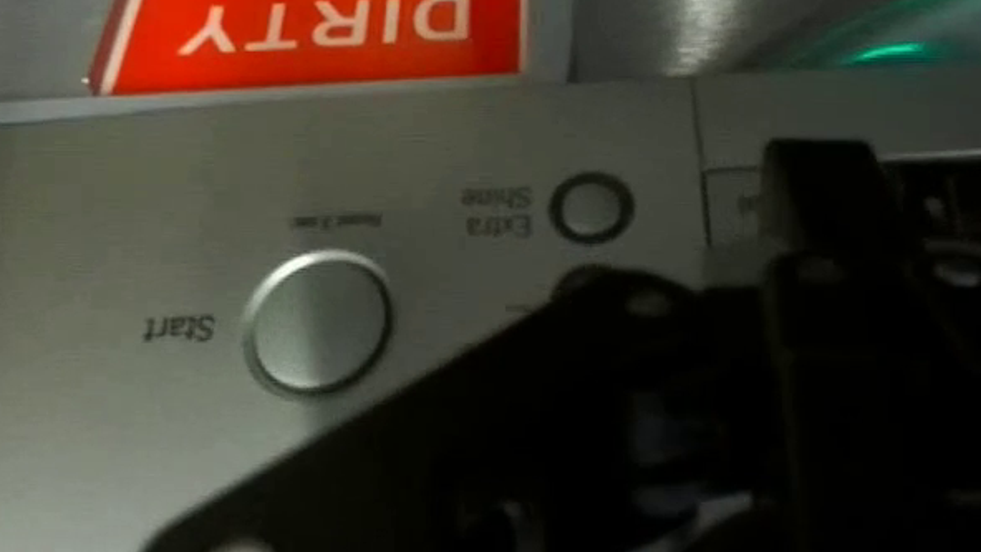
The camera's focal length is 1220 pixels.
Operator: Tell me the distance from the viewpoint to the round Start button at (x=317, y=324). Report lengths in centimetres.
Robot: Maybe 18.2 centimetres.
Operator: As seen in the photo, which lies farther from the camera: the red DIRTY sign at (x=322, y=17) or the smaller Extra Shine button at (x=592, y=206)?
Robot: The farther one is the red DIRTY sign.
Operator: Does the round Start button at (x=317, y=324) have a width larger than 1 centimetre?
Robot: Yes.
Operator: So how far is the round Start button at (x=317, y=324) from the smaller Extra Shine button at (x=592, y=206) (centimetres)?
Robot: About 4.5 centimetres.
